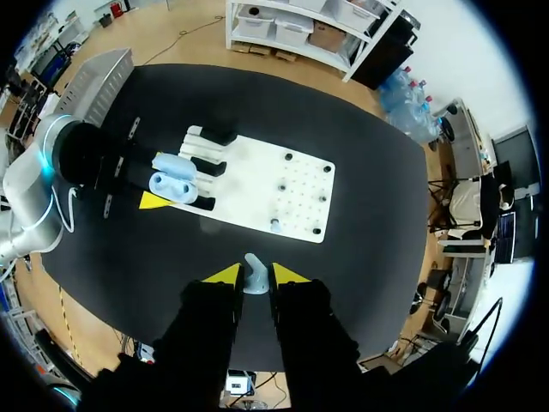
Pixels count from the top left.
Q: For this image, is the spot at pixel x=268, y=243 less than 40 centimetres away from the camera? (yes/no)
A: yes
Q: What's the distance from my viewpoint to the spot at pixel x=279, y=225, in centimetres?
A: 28.6
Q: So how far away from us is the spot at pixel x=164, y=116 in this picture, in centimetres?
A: 31.1
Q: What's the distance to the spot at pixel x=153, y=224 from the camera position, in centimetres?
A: 28.5
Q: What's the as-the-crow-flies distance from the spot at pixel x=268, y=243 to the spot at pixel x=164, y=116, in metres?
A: 0.333
